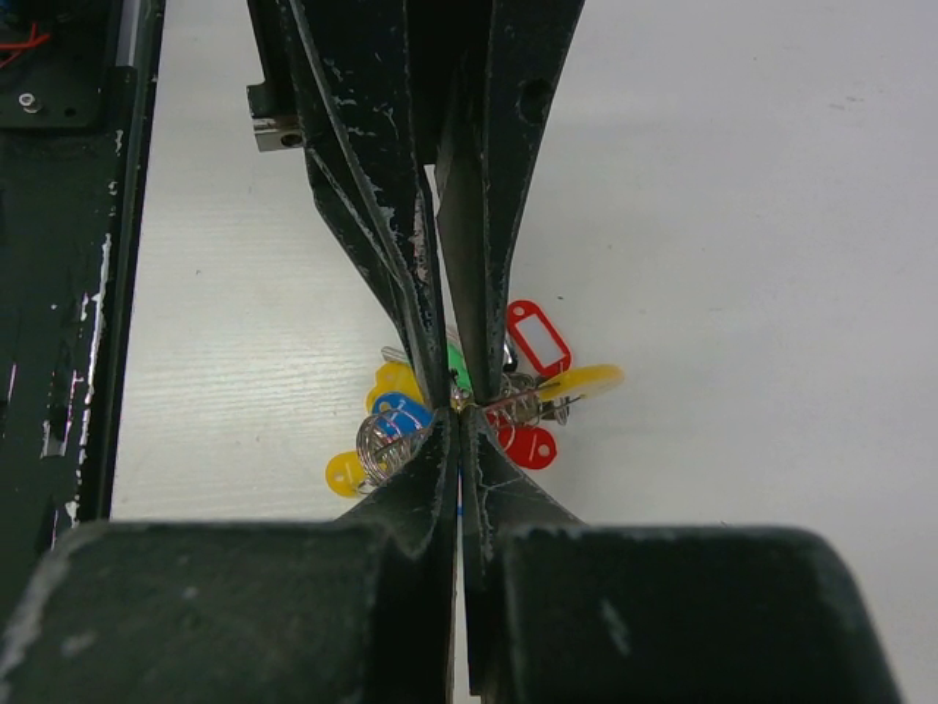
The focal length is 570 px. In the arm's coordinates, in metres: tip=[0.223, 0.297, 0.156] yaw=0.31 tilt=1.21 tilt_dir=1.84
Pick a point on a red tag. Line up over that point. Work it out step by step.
Red tag: at (532, 330)
Where the gripper would land: (436, 480)
Offset right in the image ≈ 0.051 m
Offset up in the image ≈ 0.080 m
Image right, in the arm's axes = (cos(yaw), sin(yaw)) = (cos(0.31), sin(0.31)) = (0.952, 0.305)
Image up, in the arm's axes = (-sin(yaw), cos(yaw)) = (-0.305, 0.952)
Move = offset right × image right + offset up × image up = 0.051 × (0.952, 0.305) + 0.080 × (-0.305, 0.952) = (0.024, 0.092) m
Goal = tip + move = (0.223, 0.297) + (0.024, 0.092) = (0.247, 0.389) m
Length of the move = √(0.024² + 0.092²) = 0.095 m
Lined up to begin with (within 0.02 m)? 0.095 ≥ 0.02, so no
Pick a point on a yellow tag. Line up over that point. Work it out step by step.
Yellow tag: at (343, 470)
Where the gripper would land: (436, 480)
Offset right in the image ≈ -0.046 m
Offset up in the image ≈ 0.004 m
Image right, in the arm's axes = (cos(yaw), sin(yaw)) = (cos(0.31), sin(0.31)) = (0.952, 0.305)
Image up, in the arm's axes = (-sin(yaw), cos(yaw)) = (-0.305, 0.952)
Move = offset right × image right + offset up × image up = -0.046 × (0.952, 0.305) + 0.004 × (-0.305, 0.952) = (-0.045, -0.010) m
Goal = tip + move = (0.223, 0.297) + (-0.045, -0.010) = (0.178, 0.287) m
Length of the move = √((-0.045)² + (-0.010)²) = 0.046 m
Lined up to begin with (within 0.02 m)? 0.046 ≥ 0.02, so no
